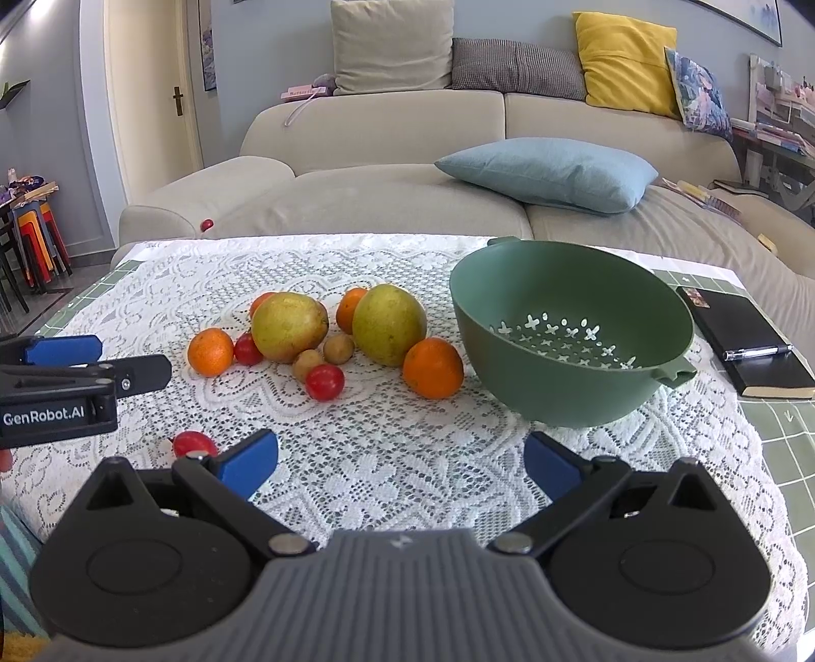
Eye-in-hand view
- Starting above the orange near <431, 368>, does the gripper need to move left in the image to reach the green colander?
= no
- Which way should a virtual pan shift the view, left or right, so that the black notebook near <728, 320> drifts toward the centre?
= right
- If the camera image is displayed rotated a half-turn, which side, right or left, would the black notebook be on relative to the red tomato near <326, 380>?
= left
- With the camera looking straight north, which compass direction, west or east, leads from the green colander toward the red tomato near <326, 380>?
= west
